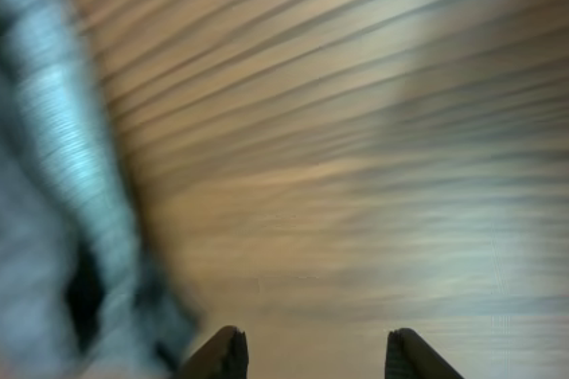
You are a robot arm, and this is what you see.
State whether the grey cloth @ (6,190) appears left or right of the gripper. Left
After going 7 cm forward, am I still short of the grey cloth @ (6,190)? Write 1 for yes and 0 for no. 1
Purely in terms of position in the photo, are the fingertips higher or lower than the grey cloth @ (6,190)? Lower
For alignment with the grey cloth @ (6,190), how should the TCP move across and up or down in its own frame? Left 16.9 cm, then down 2.7 cm
